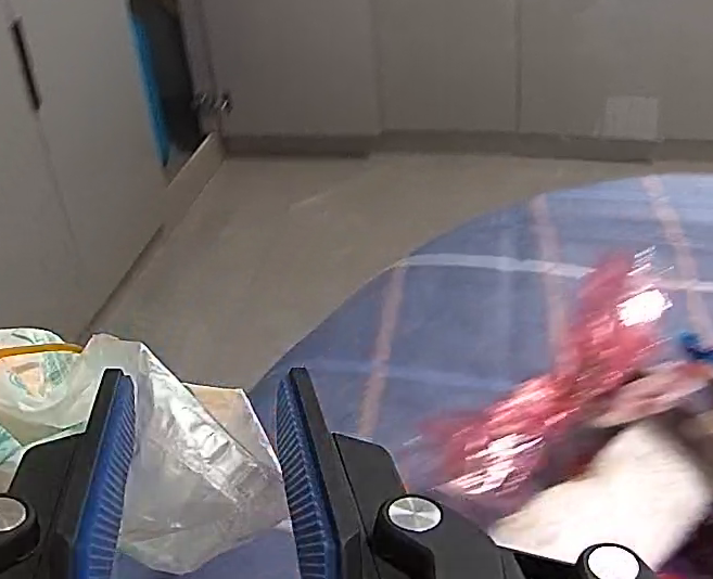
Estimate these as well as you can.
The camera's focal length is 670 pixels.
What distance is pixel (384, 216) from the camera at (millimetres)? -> Approximately 1636 mm
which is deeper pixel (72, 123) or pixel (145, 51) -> Pixel (145, 51)
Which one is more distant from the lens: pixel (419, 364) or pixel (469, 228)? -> Pixel (469, 228)
